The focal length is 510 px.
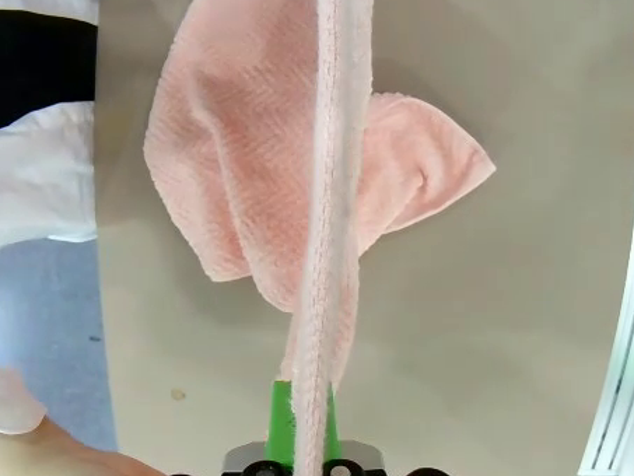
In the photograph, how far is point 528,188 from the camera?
466 millimetres

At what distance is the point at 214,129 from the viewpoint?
20.01 inches

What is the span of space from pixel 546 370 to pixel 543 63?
12.38 inches

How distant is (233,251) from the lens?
53.6cm

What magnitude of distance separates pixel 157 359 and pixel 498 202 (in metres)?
0.43

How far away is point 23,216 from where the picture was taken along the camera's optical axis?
18.87 inches

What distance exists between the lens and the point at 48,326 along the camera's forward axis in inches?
67.05

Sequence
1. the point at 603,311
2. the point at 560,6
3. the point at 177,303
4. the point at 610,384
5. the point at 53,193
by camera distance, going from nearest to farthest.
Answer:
the point at 560,6 → the point at 603,311 → the point at 53,193 → the point at 177,303 → the point at 610,384

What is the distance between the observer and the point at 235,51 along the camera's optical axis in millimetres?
499

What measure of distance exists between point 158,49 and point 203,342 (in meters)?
0.34

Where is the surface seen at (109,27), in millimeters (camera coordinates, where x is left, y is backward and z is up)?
(238, -524, 249)

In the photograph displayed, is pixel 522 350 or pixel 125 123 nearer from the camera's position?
pixel 522 350

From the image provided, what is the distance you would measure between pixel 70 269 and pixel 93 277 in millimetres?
103

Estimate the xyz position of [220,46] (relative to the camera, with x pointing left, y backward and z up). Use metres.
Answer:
(0.100, -0.501, 0.201)

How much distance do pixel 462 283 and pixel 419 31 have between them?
25.3 cm

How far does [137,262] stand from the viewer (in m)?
0.56

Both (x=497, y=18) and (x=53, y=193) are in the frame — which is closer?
(x=497, y=18)

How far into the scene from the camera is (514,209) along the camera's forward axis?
0.47 metres

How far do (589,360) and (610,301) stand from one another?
6.8 cm

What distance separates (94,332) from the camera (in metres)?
1.66

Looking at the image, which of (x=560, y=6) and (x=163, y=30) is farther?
(x=163, y=30)

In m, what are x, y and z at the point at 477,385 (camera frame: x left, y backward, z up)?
(-0.173, -0.509, -0.156)

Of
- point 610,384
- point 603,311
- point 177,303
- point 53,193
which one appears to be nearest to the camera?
point 603,311
